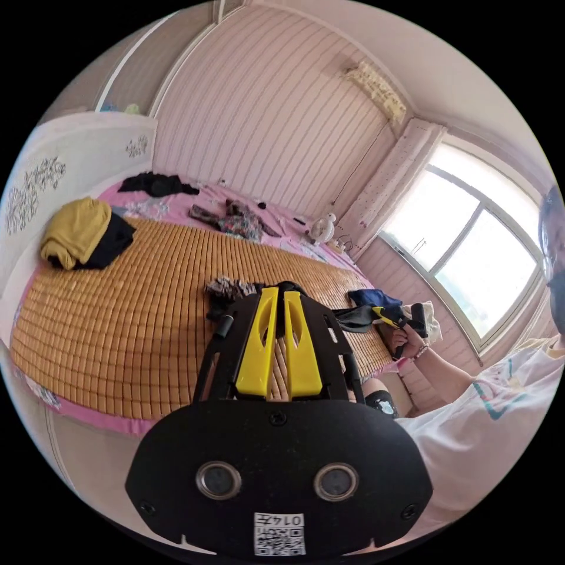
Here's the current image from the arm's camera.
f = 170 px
Comparing the surface at (x=214, y=425) with the surface at (x=394, y=246), the nearer to the camera is the surface at (x=214, y=425).
Comparing the surface at (x=261, y=242) with the surface at (x=414, y=256), the nearer to the camera is the surface at (x=261, y=242).
Comparing the surface at (x=267, y=257) with the surface at (x=356, y=193), the nearer to the camera is the surface at (x=267, y=257).
Judging by eye, the surface at (x=346, y=203) is 219 cm from the camera.
A straight line from the surface at (x=346, y=203) to the surface at (x=214, y=425) would be 268 cm long.
